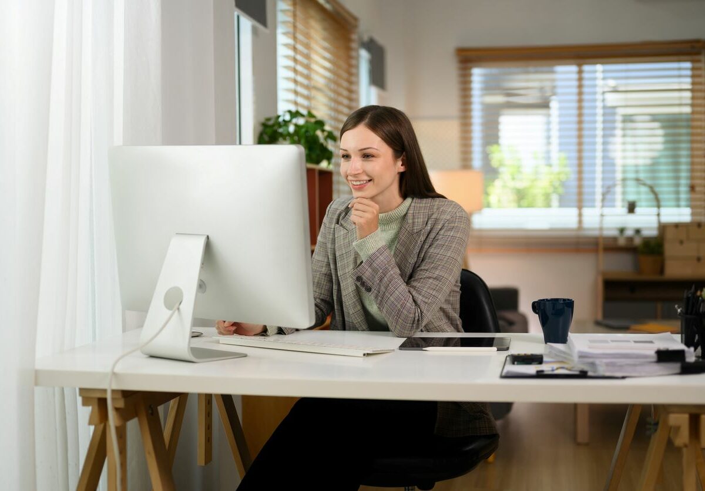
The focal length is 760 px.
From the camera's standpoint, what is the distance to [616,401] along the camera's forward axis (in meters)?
1.14

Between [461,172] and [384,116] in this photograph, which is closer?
[384,116]

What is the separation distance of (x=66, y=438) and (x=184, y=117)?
3.18ft

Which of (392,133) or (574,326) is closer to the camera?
(392,133)

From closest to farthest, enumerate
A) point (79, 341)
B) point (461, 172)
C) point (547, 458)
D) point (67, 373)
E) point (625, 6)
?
point (67, 373) < point (79, 341) < point (547, 458) < point (461, 172) < point (625, 6)

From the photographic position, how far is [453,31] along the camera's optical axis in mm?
5930

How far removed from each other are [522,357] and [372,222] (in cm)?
49

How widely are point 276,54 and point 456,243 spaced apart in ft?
6.93

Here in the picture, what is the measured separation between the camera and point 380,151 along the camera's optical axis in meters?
1.82

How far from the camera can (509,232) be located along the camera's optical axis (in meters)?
5.87

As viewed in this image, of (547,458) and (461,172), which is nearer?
(547,458)

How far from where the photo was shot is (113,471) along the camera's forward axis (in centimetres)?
131

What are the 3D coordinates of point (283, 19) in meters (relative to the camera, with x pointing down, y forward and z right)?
(-1.11, 3.70, -0.34)

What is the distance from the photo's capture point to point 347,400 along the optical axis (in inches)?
65.2

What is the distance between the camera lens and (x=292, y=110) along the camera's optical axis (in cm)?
359

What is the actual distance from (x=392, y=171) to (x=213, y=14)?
0.82m

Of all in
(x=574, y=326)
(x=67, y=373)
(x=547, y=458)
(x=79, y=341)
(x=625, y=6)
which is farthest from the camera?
(x=625, y=6)

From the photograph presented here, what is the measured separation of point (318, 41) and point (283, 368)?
319 centimetres

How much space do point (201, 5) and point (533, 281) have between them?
4.19m

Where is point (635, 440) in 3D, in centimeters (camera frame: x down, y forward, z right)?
(82, 318, 119)

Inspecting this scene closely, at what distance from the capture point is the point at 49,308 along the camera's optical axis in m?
1.56

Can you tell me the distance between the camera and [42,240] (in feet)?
4.83

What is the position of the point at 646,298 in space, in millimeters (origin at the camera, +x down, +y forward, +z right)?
(377, 5418, 2106)
